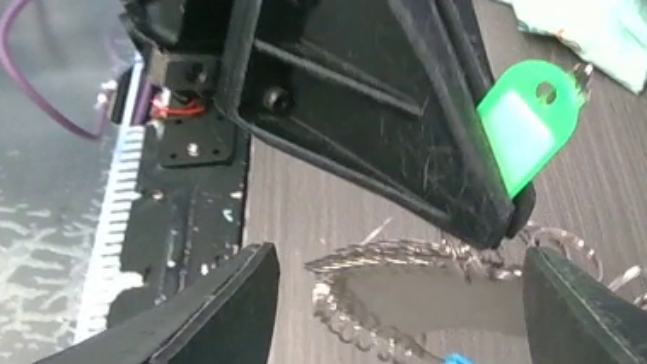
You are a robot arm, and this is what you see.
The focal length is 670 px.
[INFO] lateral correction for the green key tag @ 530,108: Right
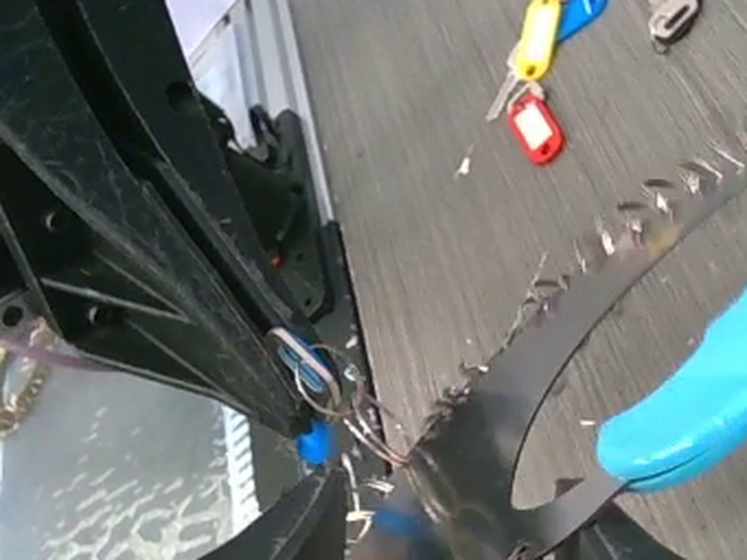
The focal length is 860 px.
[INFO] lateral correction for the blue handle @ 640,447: Right
